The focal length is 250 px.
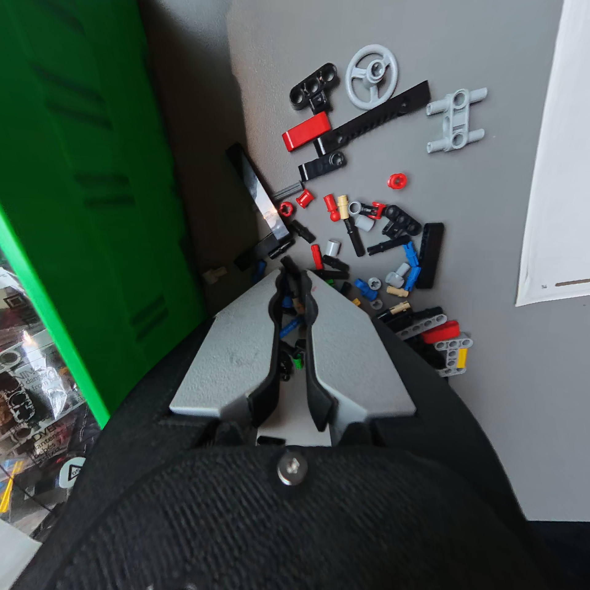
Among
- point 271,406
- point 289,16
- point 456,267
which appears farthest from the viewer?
point 456,267

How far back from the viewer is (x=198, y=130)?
0.421ft

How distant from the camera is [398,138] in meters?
0.125

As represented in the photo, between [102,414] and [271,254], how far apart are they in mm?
106

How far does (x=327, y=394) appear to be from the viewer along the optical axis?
0.226ft

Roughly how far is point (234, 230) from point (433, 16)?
5.20 inches

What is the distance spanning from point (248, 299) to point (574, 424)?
0.912 feet

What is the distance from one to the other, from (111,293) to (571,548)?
537 millimetres

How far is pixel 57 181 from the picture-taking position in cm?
6.1

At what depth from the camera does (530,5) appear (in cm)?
10.3

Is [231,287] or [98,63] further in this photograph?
[231,287]

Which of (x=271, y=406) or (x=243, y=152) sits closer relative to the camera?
(x=271, y=406)

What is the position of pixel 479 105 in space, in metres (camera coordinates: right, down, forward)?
(0.088, -0.090, 0.118)

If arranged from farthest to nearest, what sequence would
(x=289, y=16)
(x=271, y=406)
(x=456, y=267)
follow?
(x=456, y=267), (x=289, y=16), (x=271, y=406)

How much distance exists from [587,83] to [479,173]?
0.167 feet

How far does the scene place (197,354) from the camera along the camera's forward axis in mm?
80

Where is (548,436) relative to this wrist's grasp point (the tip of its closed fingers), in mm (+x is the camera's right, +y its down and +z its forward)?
(209, 131, 51)

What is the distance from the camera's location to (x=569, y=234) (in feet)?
0.453

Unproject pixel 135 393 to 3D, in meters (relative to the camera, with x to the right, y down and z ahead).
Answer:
(-0.044, 0.027, 0.068)

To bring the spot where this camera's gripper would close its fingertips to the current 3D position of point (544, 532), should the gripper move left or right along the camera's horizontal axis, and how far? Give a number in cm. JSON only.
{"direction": "right", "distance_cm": 31.7}

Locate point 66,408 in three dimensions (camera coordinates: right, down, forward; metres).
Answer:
(-0.110, 0.055, 0.119)

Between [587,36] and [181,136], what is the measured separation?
18.8 centimetres

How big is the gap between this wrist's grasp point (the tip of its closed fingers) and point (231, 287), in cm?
4.4

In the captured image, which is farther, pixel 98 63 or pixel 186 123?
pixel 186 123

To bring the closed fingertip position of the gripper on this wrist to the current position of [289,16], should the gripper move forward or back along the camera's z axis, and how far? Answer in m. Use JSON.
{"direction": "back", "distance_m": 0.043}

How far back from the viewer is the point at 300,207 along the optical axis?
140mm

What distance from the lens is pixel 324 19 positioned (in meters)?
0.109
